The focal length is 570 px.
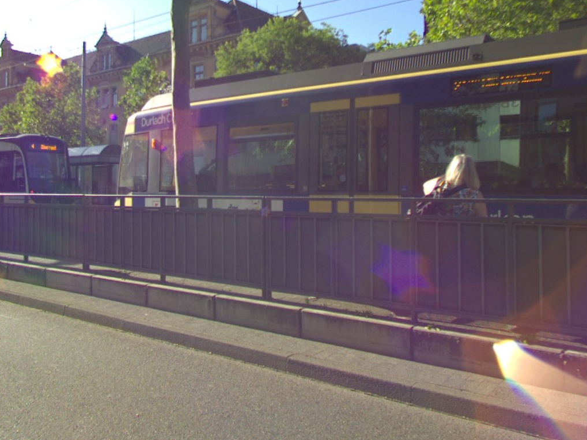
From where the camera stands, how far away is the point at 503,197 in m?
4.27

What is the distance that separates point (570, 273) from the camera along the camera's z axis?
160 inches

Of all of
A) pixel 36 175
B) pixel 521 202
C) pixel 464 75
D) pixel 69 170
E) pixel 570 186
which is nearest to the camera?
pixel 521 202

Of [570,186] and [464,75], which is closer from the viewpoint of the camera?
[570,186]

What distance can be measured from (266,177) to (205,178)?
1.59 meters

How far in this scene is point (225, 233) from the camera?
5.66 meters

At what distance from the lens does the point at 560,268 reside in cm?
410

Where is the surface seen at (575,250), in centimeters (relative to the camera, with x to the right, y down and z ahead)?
(180, 18, 405)

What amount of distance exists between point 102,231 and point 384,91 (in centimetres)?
458

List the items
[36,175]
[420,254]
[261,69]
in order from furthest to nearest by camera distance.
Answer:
[36,175] > [261,69] > [420,254]

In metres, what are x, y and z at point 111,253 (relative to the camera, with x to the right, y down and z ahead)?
(-2.17, 0.40, 6.67)

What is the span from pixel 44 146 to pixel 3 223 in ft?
46.4

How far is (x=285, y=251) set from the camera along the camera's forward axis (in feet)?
17.2

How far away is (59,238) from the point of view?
726 centimetres

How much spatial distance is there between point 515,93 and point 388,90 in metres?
1.71

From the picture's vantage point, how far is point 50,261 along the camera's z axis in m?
7.77

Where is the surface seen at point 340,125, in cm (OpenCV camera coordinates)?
(91, -184, 1166)

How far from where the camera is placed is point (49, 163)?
22.7 m

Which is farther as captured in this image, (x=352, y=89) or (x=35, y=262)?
(x=352, y=89)

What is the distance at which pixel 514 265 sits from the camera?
13.8 ft

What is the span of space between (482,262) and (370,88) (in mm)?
4980

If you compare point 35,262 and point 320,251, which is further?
point 35,262

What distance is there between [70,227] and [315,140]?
4.13m
